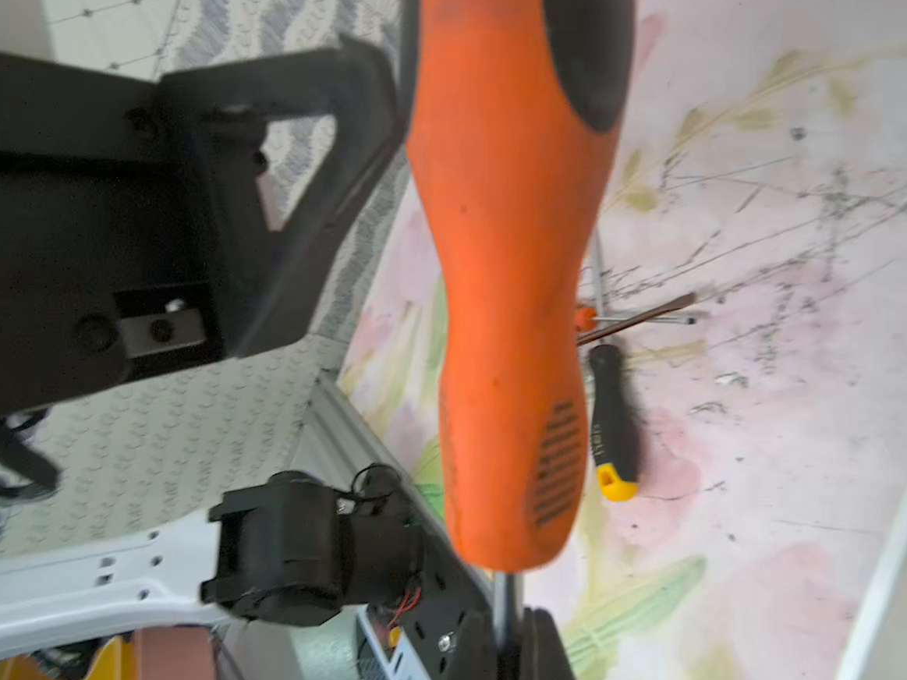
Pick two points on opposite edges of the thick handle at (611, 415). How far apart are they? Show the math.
True span ≈ 8.8 cm
Opposite edges: (603, 344), (621, 501)
Span in pixels = √((621 - 603)² + (501 - 344)²) = 158 px
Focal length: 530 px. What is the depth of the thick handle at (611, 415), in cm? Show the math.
Depth = focal length · true span / span in pixels = 530 · 8.8 / 158 = 29.5 cm
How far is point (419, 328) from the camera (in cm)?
52.8
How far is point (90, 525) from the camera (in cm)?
57.2
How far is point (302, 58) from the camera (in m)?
0.098
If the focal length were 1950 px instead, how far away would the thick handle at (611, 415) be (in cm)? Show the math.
Depth = focal length · true span / span in pixels = 1950 · 8.8 / 158 = 108.6 cm
